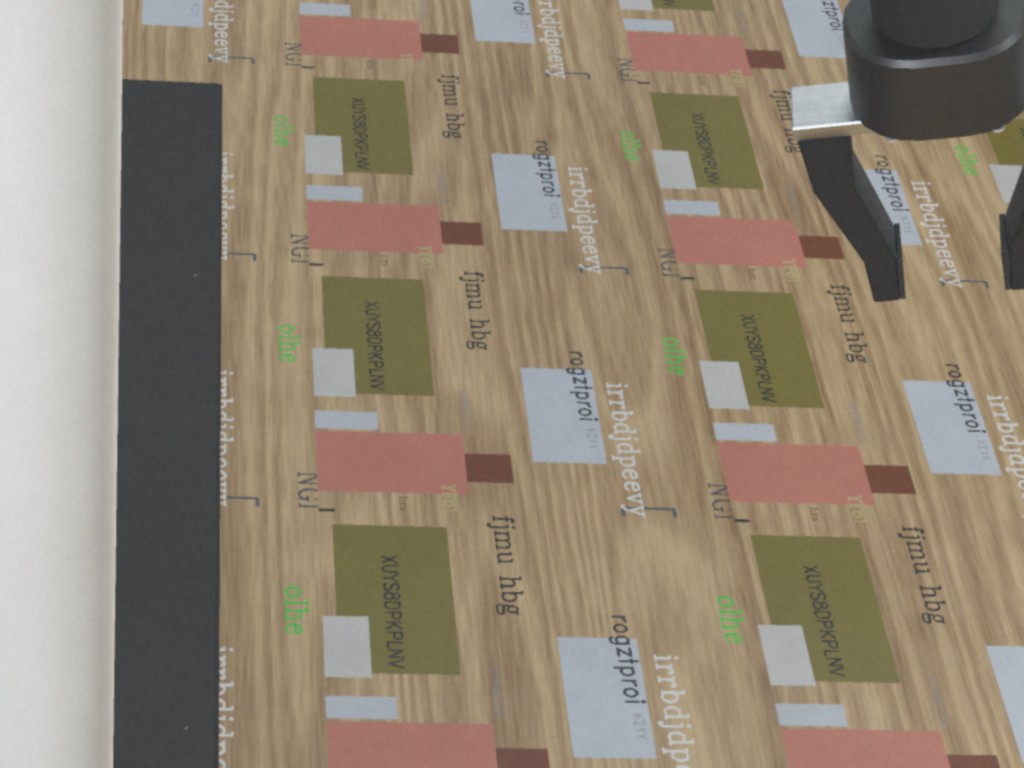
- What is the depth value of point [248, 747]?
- 2.02 meters
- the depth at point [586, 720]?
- 2.08 meters
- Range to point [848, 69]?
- 0.88 meters
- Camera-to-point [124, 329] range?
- 1.25 meters
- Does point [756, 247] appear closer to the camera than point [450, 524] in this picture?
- no
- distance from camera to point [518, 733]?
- 2.06 meters
